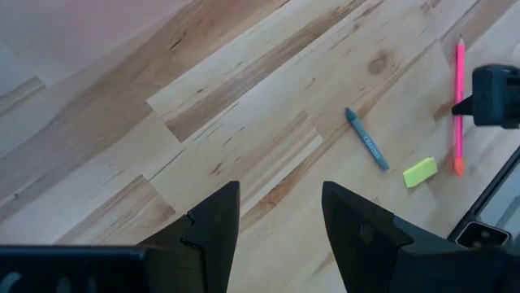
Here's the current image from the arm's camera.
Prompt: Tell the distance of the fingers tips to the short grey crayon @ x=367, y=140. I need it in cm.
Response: The short grey crayon @ x=367, y=140 is 20.9 cm away.

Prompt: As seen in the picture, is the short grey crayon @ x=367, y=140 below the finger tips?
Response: No.

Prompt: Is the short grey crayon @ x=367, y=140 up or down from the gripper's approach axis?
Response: Move the gripper down.

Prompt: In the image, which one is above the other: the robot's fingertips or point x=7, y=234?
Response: In the image, the robot's fingertips are above point x=7, y=234.

